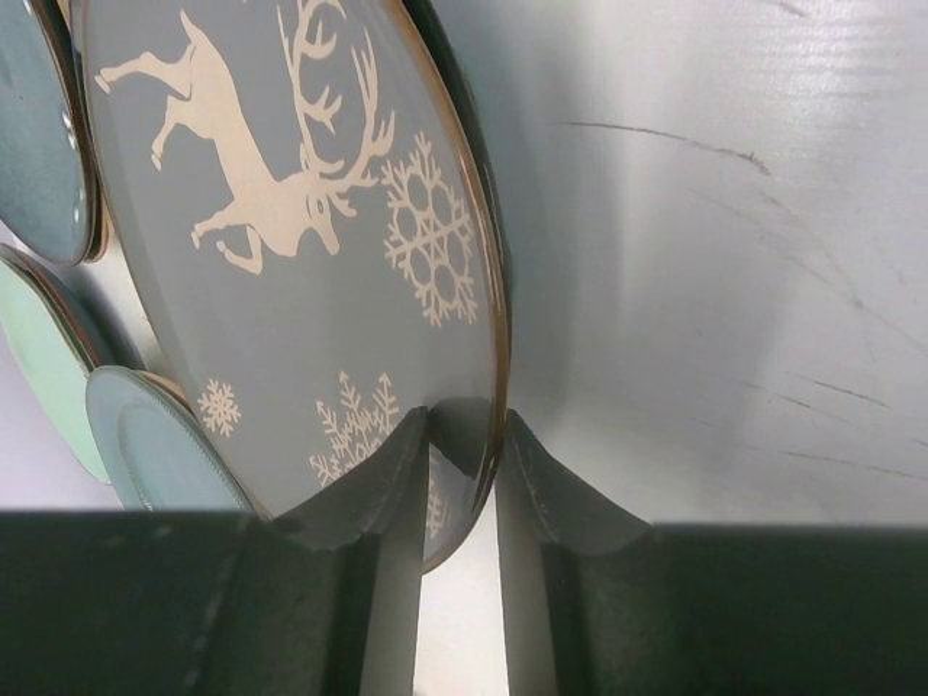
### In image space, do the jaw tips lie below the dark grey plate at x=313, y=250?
yes

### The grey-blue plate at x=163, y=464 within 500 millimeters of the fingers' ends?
yes

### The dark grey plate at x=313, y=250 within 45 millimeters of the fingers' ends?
no

